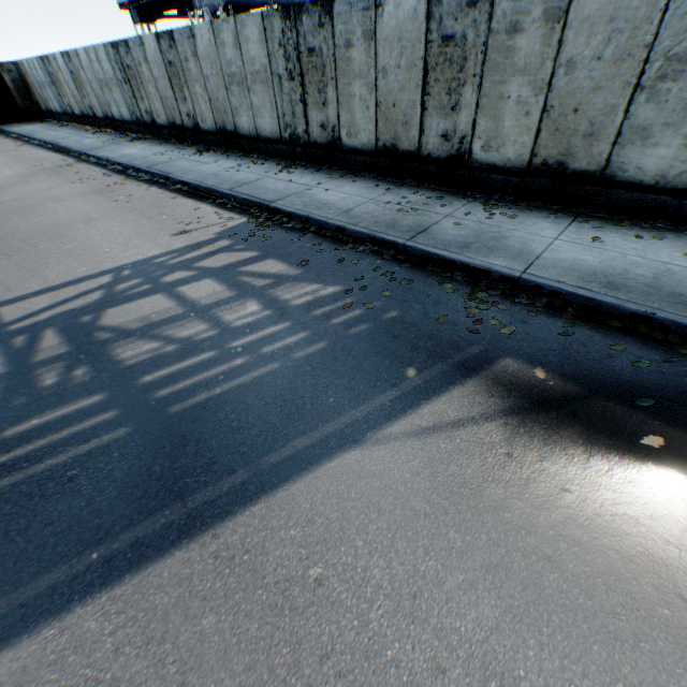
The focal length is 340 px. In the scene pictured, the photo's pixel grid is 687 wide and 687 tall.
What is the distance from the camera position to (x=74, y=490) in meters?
2.96

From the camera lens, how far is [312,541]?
2.53m

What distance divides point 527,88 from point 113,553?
28.0 ft

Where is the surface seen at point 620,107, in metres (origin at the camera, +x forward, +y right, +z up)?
(5.38, 4.35, 3.69)

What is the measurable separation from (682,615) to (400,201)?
7147 millimetres

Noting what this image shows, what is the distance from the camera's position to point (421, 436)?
10.3 ft

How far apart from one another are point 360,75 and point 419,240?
496cm

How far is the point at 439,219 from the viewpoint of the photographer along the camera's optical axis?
650 centimetres

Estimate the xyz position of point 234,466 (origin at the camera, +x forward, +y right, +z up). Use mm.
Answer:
(3039, -964, -1087)

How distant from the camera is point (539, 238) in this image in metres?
5.62

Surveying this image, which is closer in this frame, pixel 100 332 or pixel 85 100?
pixel 100 332

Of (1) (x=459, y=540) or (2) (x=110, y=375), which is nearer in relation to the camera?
(1) (x=459, y=540)

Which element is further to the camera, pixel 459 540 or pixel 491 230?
pixel 491 230

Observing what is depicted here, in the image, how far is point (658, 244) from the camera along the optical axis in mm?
5227

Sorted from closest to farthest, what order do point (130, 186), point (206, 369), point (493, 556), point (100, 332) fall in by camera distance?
point (493, 556) → point (206, 369) → point (100, 332) → point (130, 186)

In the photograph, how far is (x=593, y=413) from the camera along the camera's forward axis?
3223mm

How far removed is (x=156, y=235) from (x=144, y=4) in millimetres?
30429

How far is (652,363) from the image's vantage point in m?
3.66

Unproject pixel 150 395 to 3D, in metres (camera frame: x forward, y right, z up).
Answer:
(3.76, -2.11, -0.57)

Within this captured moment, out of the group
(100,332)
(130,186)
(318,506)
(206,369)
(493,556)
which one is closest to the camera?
(493,556)

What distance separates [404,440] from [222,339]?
2.65 metres

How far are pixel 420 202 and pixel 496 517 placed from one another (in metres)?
6.38

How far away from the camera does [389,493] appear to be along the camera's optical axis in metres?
2.77
